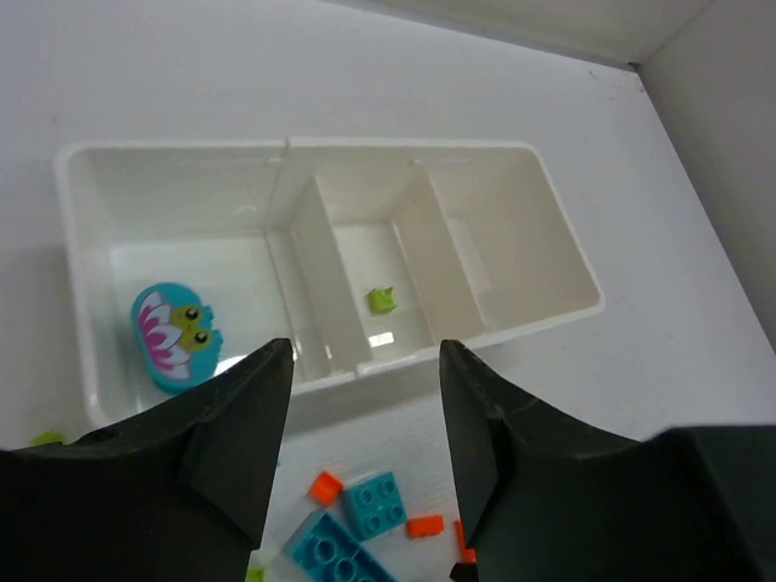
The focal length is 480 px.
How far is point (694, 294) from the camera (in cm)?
54.6
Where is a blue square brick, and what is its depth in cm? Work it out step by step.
Location: (376, 512)
Endpoints: (348, 517), (399, 496)
Apparent span = √((399 - 348)² + (517 - 496)²) = 55 px
Actual span ≈ 3.4 cm
Depth = focal length · actual span / apparent span = 480 · 3.4 / 55 = 29.7 cm
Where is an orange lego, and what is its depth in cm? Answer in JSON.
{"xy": [324, 490], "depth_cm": 29.4}
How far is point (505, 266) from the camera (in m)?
0.40
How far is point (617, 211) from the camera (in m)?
0.54
